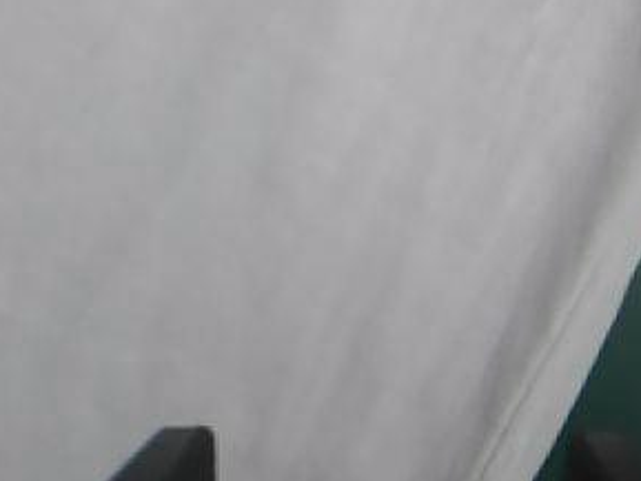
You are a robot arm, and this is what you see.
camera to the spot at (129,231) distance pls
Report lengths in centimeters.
22.4 cm
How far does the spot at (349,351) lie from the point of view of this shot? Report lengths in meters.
0.214 m
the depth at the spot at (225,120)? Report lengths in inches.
8.8 in
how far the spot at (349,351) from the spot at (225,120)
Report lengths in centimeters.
5.3 cm
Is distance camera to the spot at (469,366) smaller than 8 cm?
No
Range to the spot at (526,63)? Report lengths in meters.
0.215 m
